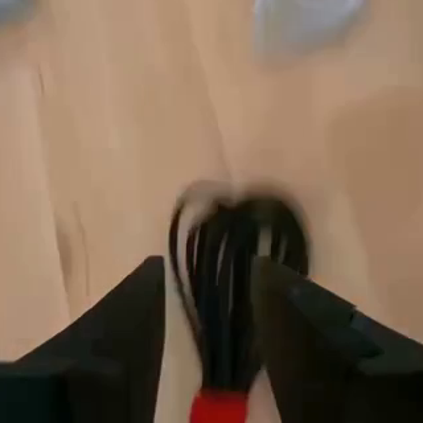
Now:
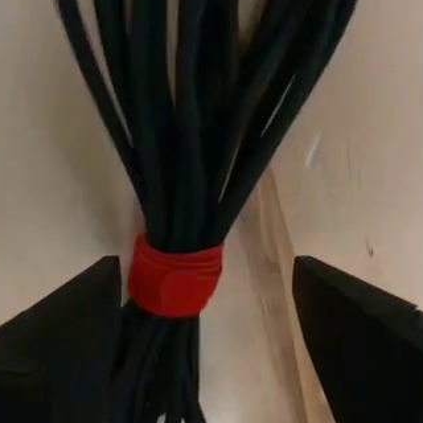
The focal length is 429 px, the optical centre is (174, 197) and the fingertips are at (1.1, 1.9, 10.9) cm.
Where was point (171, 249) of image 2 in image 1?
[214, 384]
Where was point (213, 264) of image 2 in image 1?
[241, 407]
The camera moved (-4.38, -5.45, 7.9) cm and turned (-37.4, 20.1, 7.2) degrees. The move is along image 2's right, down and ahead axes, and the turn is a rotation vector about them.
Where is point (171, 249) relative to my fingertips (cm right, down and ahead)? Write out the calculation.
Same point in image 1: (214, 384)
Lens distortion: small
With the camera's turn undone = (214, 384) rotated by (37.4, -20.1, -7.2) degrees = (62, 94)
Shift in y = 94 − 249 = -155 px
Pixels from centre = 94 − 197 = -103 px
Depth = (focal length × move down − pixels from centre × move ahead) ÷ shift = (429 × (-5.45) − (-103) × 7.9) ÷ (-155) = (-2338.05 − (-813.7)) ÷ (-155) = -1524.35 ÷ (-155) = 9.8 cm
Right of the camera = (x − centre x) × depth ÷ focal length = (171 − 174) × 9.8 ÷ 429 = -0.1 cm
Down from the camera = (y − centre y) × depth ÷ focal length = (249 − 197) × 9.8 ÷ 429 = 1.2 cm
Offset = (right, down, depth) − fingertips = (-0.1, 1.2, 9.8) − (1.1, 1.9, 10.9) = (-1.2, -0.7, -1.1) cm
Between the fingers? yes
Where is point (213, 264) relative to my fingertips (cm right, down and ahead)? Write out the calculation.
Same point in image 1: (241, 407)
Lens distortion: small
With the camera's turn undone = (241, 407) rotated by (37.4, -20.1, -7.2) degrees = (91, 110)
Shift in y = 110 − 264 = -154 px
Pixels from centre = 110 − 197 = -87 px
Depth = (focal length × move down − pixels from centre × move ahead) ÷ shift = (429 × (-5.45) − (-87) × 7.9) ÷ (-154) = (-2338.05 − (-687.3)) ÷ (-154) = -1650.75 ÷ (-154) = 10.7 cm
Right of the camera = (x − centre x) × depth ÷ focal length = (213 − 174) × 10.7 ÷ 429 = 1.0 cm
Down from the camera = (y − centre y) × depth ÷ focal length = (264 − 197) × 10.7 ÷ 429 = 1.7 cm
Offset = (right, down, depth) − fingertips = (1.0, 1.7, 10.7) − (1.1, 1.9, 10.9) = (-0.1, -0.2, -0.2) cm
Between the fingers? yes
